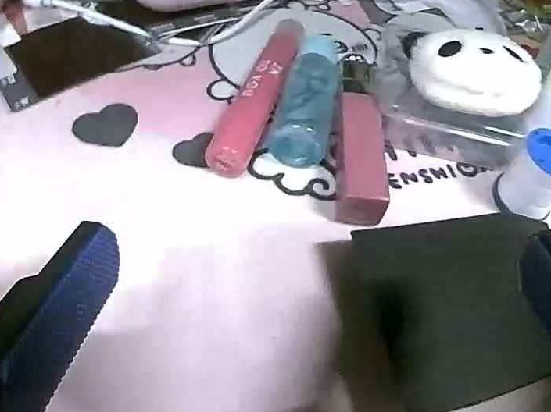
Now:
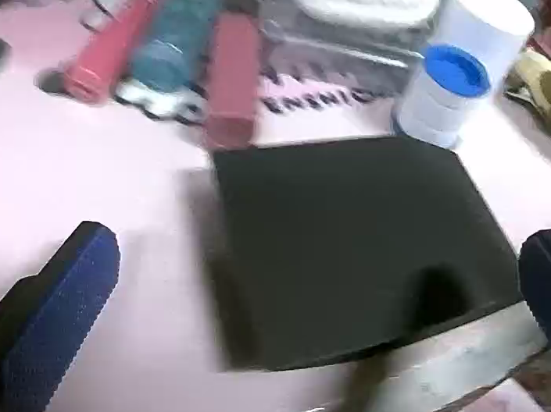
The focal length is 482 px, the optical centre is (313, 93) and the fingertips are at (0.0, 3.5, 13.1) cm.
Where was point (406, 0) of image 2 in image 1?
[515, 91]
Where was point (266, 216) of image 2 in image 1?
[405, 289]
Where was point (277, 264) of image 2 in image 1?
[417, 330]
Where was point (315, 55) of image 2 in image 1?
[426, 131]
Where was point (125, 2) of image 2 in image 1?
[250, 75]
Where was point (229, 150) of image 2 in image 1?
[366, 228]
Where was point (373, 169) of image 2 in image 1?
[486, 245]
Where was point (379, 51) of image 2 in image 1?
[485, 132]
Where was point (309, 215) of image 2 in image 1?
[439, 287]
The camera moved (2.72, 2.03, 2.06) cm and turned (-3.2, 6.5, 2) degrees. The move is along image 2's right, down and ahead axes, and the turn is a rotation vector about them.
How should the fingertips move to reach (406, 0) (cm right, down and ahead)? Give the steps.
Same point in image 1: (515, 91)
Lens distortion: large, but it mostly cancels out here
Without the rotation = (515, 91) rotated by (3.2, -6.5, -2) degrees = (453, 59)
Parallax in y = 59 − 0 = 59 px
Pixels from centre = 59 − 93 = -34 px
Depth = (focal length × move down − pixels from centre × move ahead) / parallax = (482 × 2.03 − (-34) × 2.06) / 59 = (978.46 − (-70.04)) / 59 = 1048.5 / 59 = 17.8 cm
Right of the camera = (x − centre x) × depth / focal length = (406 − 313) × 17.8 / 482 = 3.4 cm
Down from the camera = (y − centre y) × depth / focal length = (0 − 93) × 17.8 / 482 = -3.4 cm
Offset = (right, down, depth) − fingertips = (3.4, -3.4, 17.8) − (0.0, 3.5, 13.1) = (3.4, -6.9, 4.7) cm
Between the fingers? no
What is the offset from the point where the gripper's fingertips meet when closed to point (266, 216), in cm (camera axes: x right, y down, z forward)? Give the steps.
Same point in image 1: (405, 289)
Lens distortion: too large to triangulate
Depth ≈ 12.8 cm
Right of the camera = (x − centre x) × depth / focal length = (266 − 313) × 12.8 / 482 = -1.2 cm
Down from the camera = (y − centre y) × depth / focal length = (216 − 93) × 12.8 / 482 = 3.3 cm
Offset = (right, down, depth) − fingertips = (-1.2, 3.3, 12.8) − (0.0, 3.5, 13.1) = (-1.2, -0.2, -0.3) cm
Between the fingers? yes
